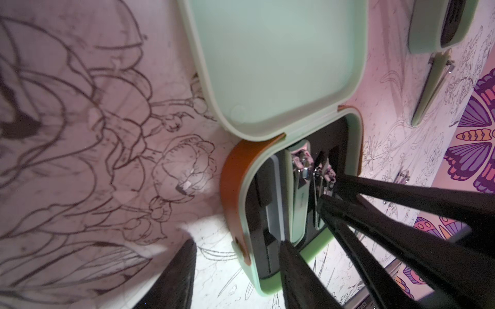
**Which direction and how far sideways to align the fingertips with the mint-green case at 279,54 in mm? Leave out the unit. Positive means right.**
+18

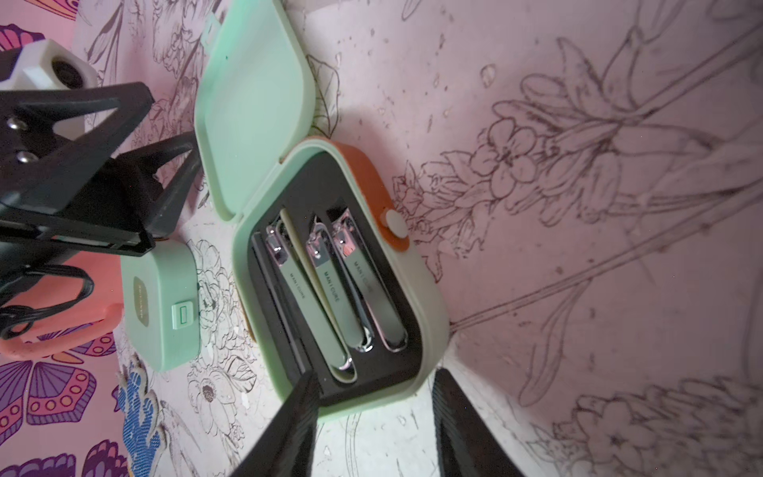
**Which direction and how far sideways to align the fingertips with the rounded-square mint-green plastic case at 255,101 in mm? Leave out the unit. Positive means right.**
-74

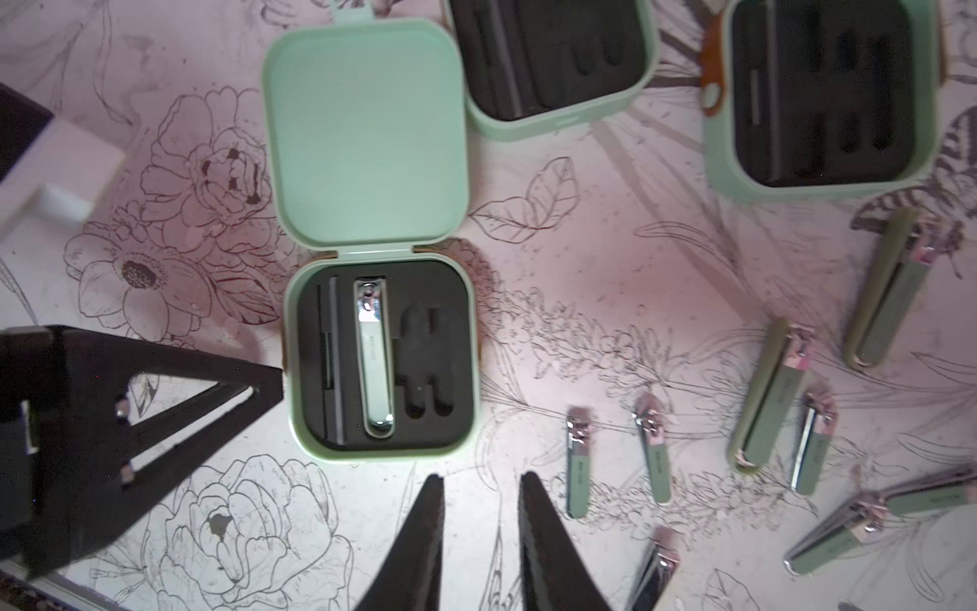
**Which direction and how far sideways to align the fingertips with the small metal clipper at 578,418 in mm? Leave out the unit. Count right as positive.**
+55

